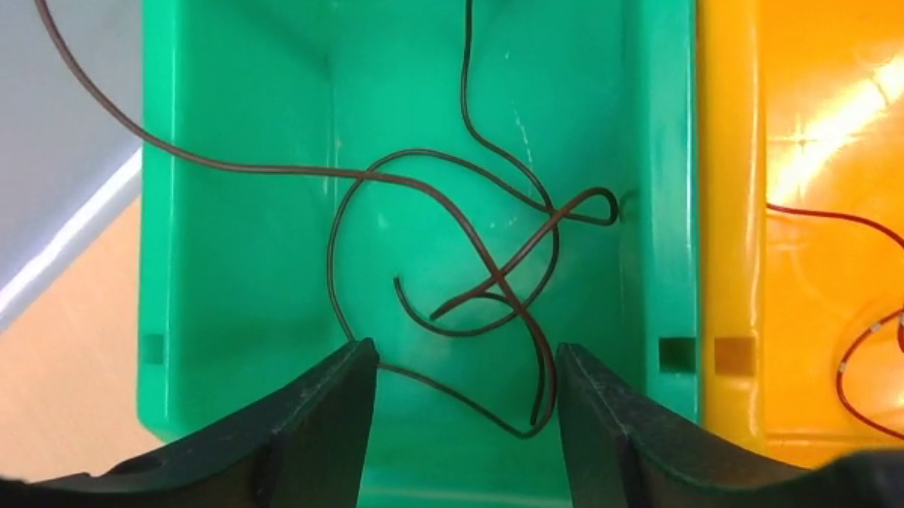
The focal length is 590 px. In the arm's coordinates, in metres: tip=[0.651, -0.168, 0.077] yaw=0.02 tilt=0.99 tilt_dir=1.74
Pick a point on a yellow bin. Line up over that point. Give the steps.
Yellow bin: at (832, 17)
Going straight down, the gripper lands at: (497, 350)
Error right in the image ≈ 0.102 m
Error up in the image ≈ 0.096 m
Image right, in the arm's axes = (cos(yaw), sin(yaw)) = (cos(0.02), sin(0.02)) = (1.000, 0.020)
Image up, in the arm's axes = (-sin(yaw), cos(yaw)) = (-0.020, 1.000)
Move = error right × image right + error up × image up = 0.102 × (1.000, 0.020) + 0.096 × (-0.020, 1.000) = (0.100, 0.098) m
New position = tip + move = (0.651, -0.168) + (0.100, 0.098) = (0.751, -0.070) m
Length of the move = √(0.100² + 0.098²) = 0.140 m
Lined up to begin with (within 0.02 m)? 0.140 ≥ 0.02, so no
